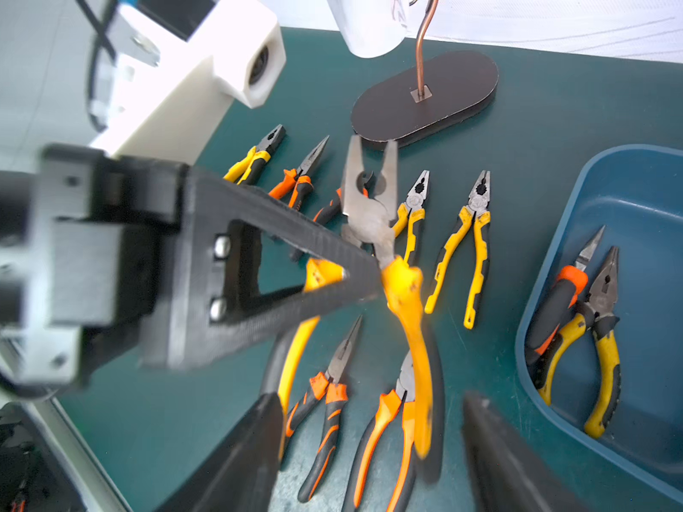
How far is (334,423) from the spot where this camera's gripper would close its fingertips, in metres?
0.218

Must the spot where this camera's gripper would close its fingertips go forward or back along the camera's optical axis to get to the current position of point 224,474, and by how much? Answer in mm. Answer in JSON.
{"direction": "back", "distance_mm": 26}

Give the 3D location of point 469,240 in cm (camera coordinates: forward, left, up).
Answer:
(32.4, -15.0, 1.7)

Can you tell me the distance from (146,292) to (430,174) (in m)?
0.351

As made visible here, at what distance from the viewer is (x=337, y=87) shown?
51.5 cm

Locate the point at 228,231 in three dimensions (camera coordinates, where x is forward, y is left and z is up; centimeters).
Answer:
(11.2, 4.2, 0.9)

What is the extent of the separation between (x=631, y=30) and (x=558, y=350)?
41.7cm

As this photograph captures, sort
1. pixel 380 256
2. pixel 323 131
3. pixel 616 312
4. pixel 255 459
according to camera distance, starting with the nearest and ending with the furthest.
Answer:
pixel 255 459 → pixel 380 256 → pixel 616 312 → pixel 323 131

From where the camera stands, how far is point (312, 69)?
1.838 feet

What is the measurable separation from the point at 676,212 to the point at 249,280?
40.4 cm

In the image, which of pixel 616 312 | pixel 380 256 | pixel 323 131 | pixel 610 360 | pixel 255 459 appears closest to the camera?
pixel 255 459

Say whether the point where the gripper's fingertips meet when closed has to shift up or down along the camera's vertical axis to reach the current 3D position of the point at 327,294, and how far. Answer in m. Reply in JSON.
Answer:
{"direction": "up", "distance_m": 0.034}

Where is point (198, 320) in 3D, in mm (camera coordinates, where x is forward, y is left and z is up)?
(107, 50, -21)

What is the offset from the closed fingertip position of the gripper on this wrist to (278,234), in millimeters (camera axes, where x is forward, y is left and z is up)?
(23, 33, 57)

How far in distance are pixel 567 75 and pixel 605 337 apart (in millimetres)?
352

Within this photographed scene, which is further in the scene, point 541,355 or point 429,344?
point 541,355

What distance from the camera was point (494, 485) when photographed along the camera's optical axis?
0.214 ft

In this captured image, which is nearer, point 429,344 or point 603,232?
point 429,344

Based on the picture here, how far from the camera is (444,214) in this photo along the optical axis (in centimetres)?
34.8

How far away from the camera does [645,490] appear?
0.666 ft

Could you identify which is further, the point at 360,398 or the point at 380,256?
the point at 360,398

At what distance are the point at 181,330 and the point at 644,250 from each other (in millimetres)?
390

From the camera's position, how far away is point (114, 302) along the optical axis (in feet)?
0.315

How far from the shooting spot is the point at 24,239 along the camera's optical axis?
9.9 centimetres

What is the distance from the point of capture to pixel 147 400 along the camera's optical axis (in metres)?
0.373

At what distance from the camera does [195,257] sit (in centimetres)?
10.5

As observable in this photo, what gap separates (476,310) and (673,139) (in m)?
0.306
